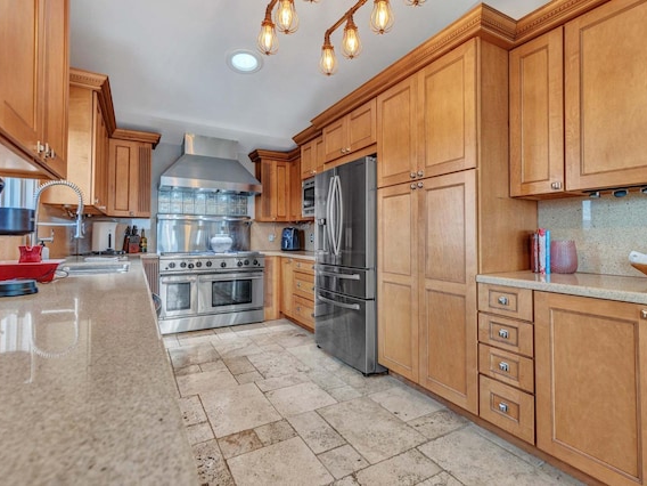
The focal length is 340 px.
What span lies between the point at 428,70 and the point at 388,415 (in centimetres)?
225

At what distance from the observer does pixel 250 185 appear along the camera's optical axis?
4591mm

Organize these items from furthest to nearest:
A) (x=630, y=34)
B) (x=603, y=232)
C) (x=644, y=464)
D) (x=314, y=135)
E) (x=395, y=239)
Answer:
(x=314, y=135), (x=395, y=239), (x=603, y=232), (x=630, y=34), (x=644, y=464)

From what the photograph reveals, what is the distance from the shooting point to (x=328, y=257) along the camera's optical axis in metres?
3.17

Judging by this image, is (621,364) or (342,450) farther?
(342,450)

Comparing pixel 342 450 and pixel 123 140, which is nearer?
pixel 342 450

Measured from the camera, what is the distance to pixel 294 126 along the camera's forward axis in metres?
4.33

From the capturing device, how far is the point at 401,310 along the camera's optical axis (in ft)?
8.17

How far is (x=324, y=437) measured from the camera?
1.90m

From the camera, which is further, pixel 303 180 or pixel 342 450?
pixel 303 180

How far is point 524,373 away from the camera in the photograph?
1.72 meters

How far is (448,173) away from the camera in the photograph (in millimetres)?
2147

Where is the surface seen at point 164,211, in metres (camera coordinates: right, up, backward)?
(-2.11, 0.42, -4.65)

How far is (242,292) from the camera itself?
14.2 feet

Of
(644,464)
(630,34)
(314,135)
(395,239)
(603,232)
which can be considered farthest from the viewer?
(314,135)

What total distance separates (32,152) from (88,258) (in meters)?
1.98

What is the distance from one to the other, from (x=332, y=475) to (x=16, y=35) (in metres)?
2.03

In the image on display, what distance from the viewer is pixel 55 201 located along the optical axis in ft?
8.56

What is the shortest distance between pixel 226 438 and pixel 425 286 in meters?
1.49

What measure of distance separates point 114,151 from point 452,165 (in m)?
3.80

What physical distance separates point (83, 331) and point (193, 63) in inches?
113

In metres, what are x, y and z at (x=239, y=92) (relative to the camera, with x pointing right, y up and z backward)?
(-0.84, 1.52, -3.51)

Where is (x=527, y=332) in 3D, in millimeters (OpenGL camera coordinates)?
(1037, -453, -1712)
